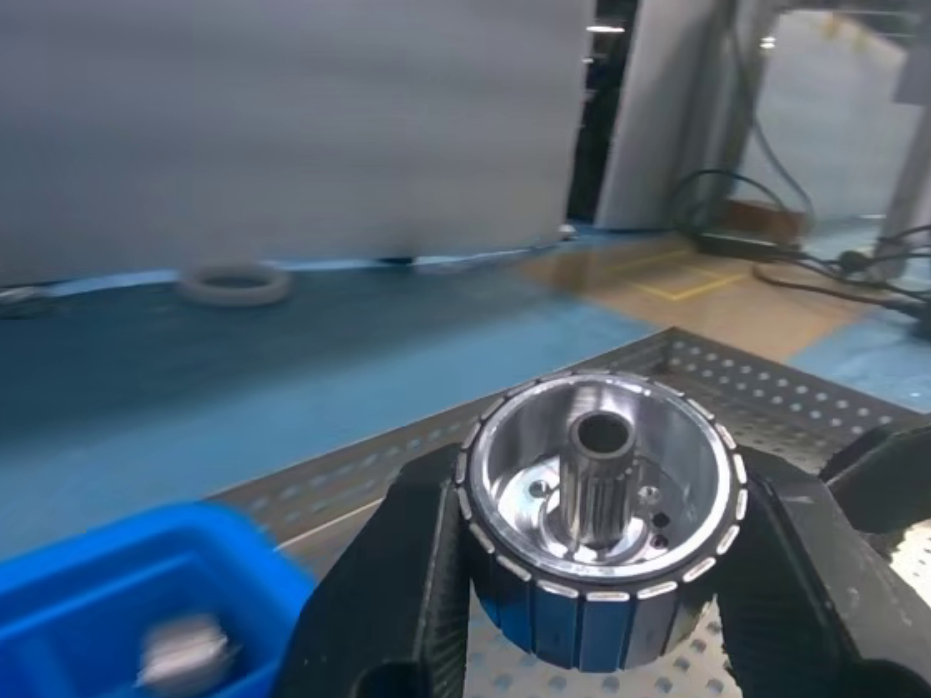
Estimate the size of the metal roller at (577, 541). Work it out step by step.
True size ≈ 4.2 cm
Endpoints: (532, 651), (646, 378)
Size in pixels = √((646 - 532)² + (651 - 378)²) = 296 px
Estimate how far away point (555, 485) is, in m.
0.09
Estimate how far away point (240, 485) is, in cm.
27.4
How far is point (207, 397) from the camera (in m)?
0.42
